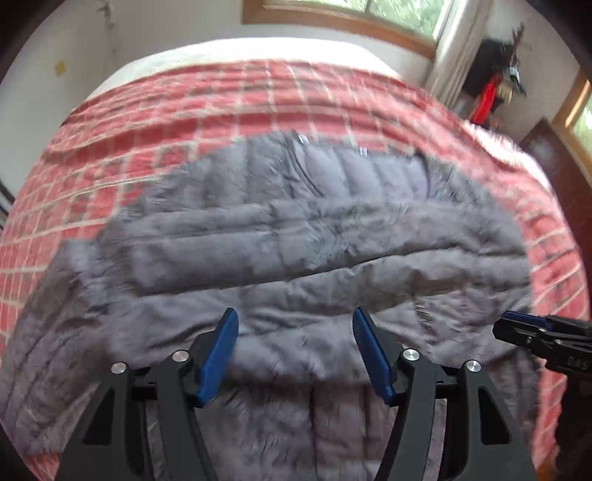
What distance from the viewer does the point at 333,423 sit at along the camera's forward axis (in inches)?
4.51

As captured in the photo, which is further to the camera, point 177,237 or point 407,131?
point 407,131

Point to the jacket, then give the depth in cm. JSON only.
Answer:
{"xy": [296, 259], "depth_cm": 14.4}

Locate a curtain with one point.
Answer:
[455,48]

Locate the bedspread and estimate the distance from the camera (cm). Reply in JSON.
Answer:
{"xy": [258, 99], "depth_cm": 28.2}

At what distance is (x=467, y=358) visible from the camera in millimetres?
123

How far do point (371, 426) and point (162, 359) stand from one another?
14.5 centimetres

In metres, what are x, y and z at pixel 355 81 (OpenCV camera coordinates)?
(0.124, -0.352, 0.360)

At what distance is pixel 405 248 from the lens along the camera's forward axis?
0.15 metres

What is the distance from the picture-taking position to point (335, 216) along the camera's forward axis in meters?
0.16

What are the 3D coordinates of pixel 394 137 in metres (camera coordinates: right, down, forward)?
(0.140, -0.162, 0.270)

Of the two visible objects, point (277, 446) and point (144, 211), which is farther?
point (144, 211)

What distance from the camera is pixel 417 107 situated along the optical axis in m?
0.35

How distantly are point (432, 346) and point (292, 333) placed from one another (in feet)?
0.31

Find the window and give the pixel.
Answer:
(370, 11)

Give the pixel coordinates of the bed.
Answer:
(258, 51)

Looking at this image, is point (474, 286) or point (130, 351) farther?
point (474, 286)

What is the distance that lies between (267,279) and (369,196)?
0.13m

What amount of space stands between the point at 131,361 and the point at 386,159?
1.027 feet

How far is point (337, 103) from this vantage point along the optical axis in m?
0.29

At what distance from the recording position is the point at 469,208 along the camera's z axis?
19.7 centimetres

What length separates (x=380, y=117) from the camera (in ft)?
0.93
